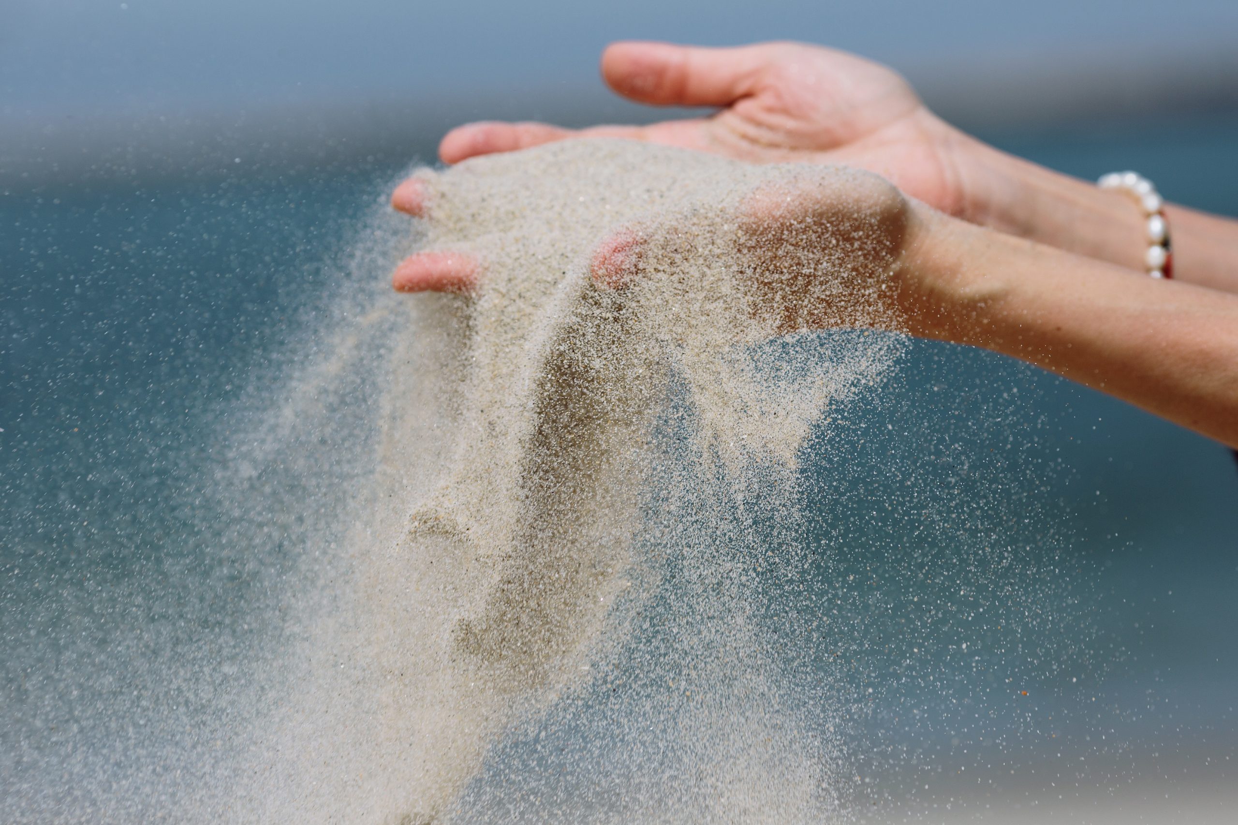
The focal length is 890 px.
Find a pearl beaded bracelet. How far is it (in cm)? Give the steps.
Pixel: (1154, 218)
Edges: (1126, 172), (1172, 276)
Size in pixels = sqrt((1172 - 1126)^2 + (276 - 172)^2) = 114 px
Real size ≈ 3.7 cm
Distance = focal length * real size / size in pixels = 890 * 3.7 / 114 = 28.9 cm
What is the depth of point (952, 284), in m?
0.213
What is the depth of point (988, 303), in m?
0.214
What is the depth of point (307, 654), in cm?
22.2
